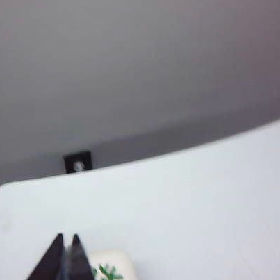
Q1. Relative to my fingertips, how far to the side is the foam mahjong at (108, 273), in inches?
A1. Looks like 0.8 inches right.

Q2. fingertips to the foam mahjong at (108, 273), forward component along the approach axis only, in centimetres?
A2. 16.2 centimetres in the pointing direction.

